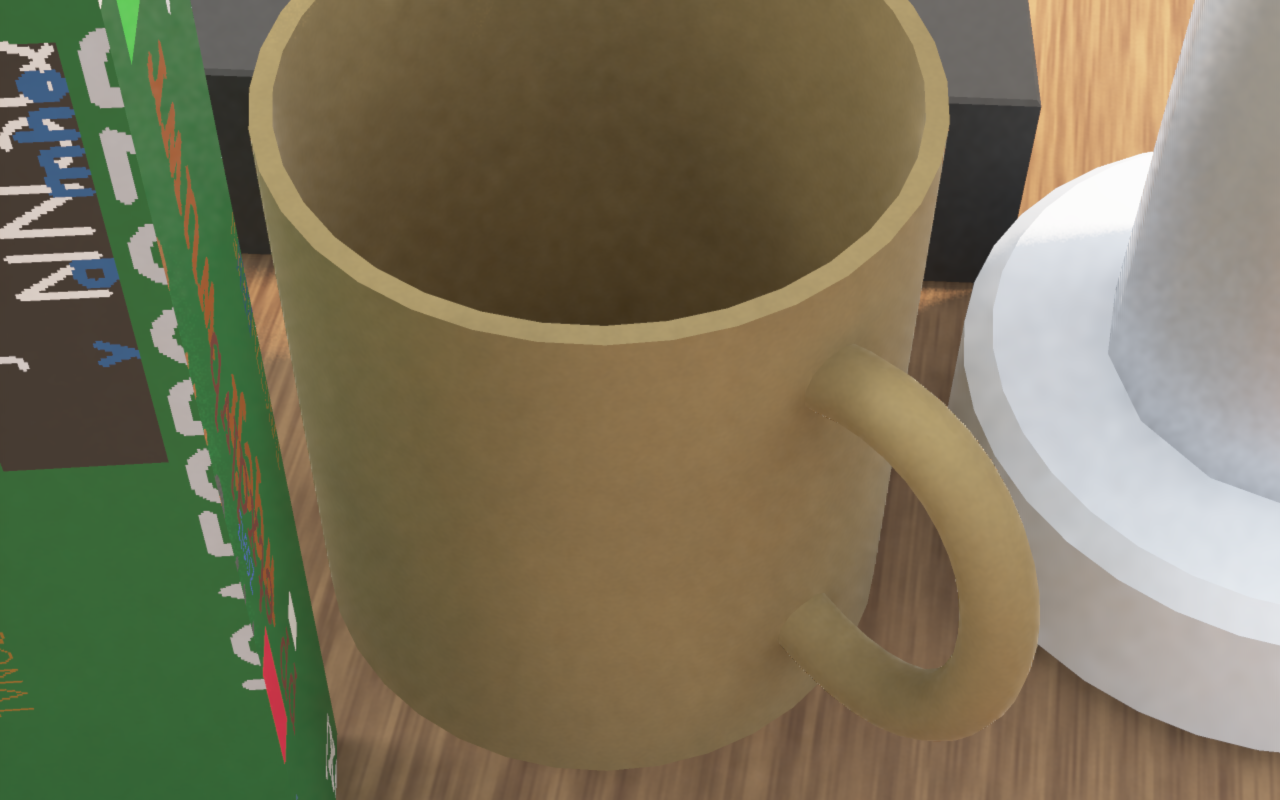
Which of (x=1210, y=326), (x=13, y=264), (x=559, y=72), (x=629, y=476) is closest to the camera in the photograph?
(x=13, y=264)

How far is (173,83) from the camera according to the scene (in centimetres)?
18.9

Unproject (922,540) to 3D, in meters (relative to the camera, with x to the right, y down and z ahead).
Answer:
(0.047, 0.023, 0.335)

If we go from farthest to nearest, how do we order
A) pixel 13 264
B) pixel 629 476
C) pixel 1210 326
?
pixel 1210 326
pixel 629 476
pixel 13 264

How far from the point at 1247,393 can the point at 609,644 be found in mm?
96

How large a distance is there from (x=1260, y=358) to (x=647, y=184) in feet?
0.341

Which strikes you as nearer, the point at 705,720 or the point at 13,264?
the point at 13,264

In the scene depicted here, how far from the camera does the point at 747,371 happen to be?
24.2 cm

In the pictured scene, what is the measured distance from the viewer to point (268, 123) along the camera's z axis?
0.256 metres

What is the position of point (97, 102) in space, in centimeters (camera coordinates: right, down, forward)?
(-4.4, -2.4, 16.3)

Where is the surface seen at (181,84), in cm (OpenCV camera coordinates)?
(-4.4, -3.0, 19.4)

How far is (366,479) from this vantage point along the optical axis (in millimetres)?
272

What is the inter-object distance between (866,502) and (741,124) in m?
0.065

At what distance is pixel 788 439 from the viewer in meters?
0.257

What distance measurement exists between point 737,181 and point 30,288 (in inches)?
6.43

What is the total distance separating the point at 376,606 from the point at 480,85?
3.18 inches

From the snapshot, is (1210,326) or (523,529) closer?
(523,529)

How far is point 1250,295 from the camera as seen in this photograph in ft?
0.897

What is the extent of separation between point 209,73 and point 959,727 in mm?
168

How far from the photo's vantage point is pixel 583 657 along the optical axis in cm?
28.3

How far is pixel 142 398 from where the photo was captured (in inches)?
7.52

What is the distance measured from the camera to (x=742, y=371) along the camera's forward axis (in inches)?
9.51

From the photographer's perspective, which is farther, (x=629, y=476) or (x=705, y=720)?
(x=705, y=720)
